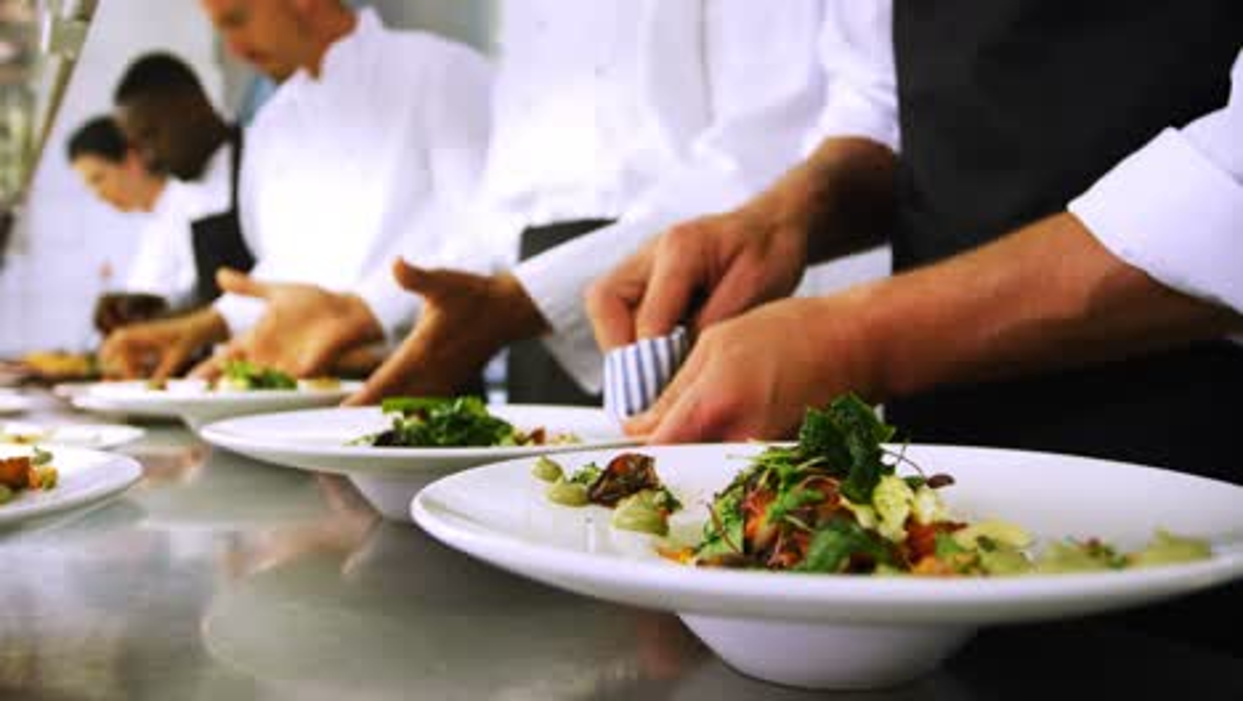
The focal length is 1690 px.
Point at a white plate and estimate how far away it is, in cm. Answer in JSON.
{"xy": [394, 463], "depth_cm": 103.0}
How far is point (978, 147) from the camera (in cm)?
122.5
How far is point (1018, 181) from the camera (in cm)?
120.4
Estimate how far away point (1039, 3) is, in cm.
117.9
